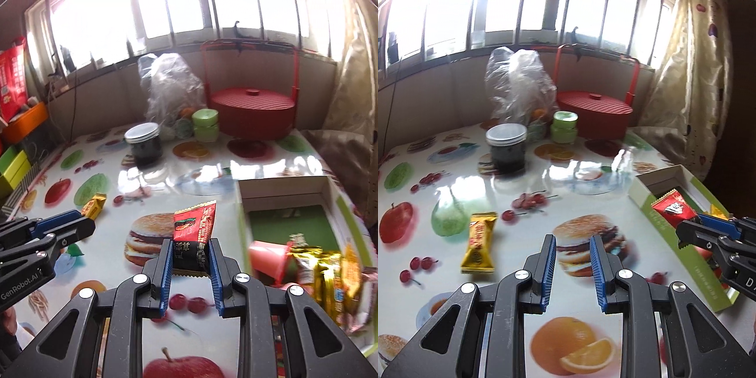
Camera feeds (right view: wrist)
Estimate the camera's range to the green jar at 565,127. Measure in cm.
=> ~34.9 cm
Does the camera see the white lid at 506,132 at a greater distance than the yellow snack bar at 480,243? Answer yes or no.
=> Yes
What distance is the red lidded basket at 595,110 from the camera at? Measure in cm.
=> ~37.5 cm
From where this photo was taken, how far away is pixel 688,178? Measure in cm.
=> ~29.7 cm
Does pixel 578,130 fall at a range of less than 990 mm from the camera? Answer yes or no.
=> Yes
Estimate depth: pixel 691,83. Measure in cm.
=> ~46.6 cm
